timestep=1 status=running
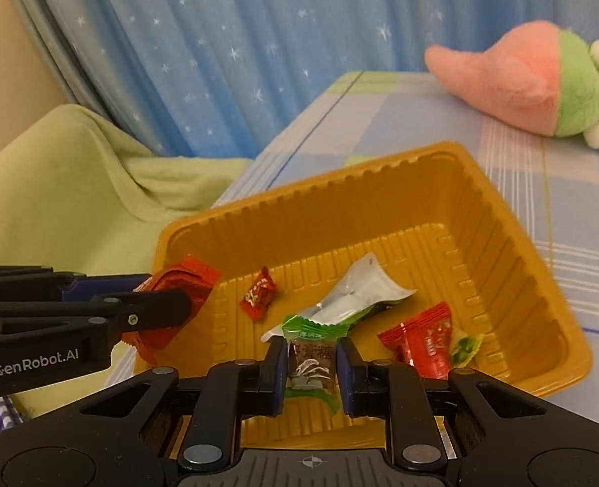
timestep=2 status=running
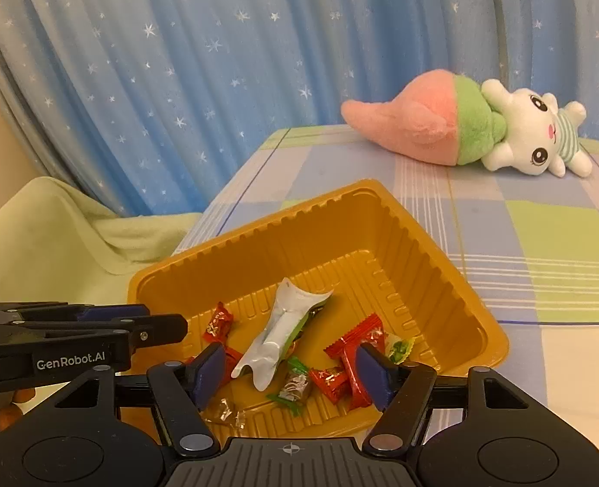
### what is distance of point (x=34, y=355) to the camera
It's about 8.7 cm away.

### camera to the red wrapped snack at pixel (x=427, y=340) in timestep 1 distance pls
That's 21.3 cm.

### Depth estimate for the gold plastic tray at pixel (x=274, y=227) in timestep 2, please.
It's roughly 30.9 cm from the lens.

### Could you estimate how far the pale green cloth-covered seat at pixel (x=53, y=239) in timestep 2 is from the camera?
The depth is 87.5 cm.

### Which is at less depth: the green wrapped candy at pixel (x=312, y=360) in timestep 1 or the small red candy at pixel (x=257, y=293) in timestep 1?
It looks like the green wrapped candy is nearer.

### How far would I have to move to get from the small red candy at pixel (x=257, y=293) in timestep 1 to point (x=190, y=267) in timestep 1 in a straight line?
They're about 11.3 cm apart.

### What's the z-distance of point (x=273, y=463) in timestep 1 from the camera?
It's roughly 5.4 cm from the lens.

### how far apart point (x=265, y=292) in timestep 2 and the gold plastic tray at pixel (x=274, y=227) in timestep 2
~7.1 cm

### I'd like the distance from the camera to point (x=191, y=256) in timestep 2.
30.5 cm.

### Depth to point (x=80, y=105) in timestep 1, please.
Point (x=80, y=105) in timestep 1 sits about 106.0 cm away.

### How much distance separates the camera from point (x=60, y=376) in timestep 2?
Estimated at 9.8 cm.

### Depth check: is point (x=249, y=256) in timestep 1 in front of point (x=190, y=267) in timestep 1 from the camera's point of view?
No

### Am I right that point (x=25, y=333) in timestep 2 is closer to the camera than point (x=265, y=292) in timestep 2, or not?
Yes

